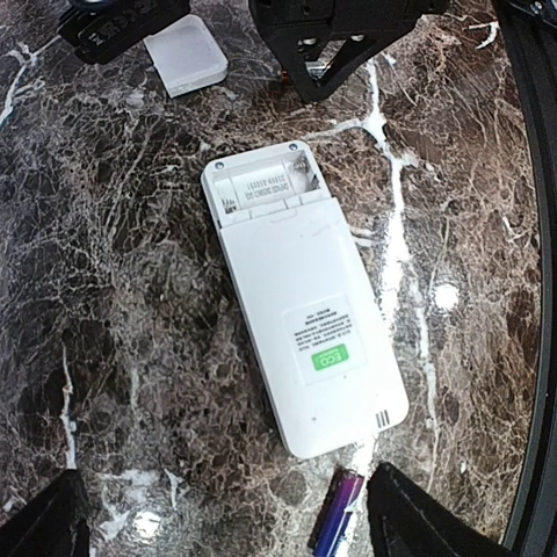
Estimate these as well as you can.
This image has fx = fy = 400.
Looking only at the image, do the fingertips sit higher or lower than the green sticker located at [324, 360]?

Lower.

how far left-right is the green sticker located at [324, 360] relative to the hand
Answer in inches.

Right: 1.5 inches.

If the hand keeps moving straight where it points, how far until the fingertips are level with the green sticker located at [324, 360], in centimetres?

6.4 centimetres.

